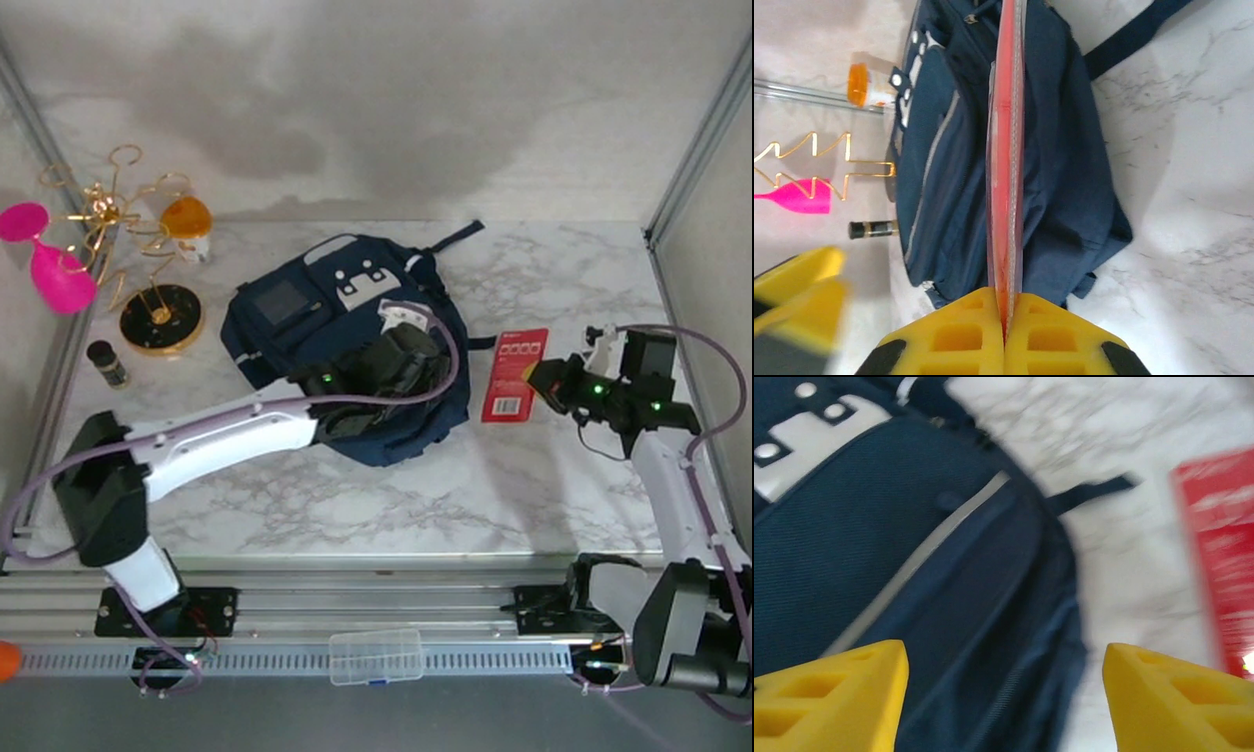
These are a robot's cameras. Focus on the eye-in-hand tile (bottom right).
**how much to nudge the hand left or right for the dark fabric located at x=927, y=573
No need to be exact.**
Left by 5 centimeters.

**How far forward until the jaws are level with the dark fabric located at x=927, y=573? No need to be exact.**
9 centimeters.

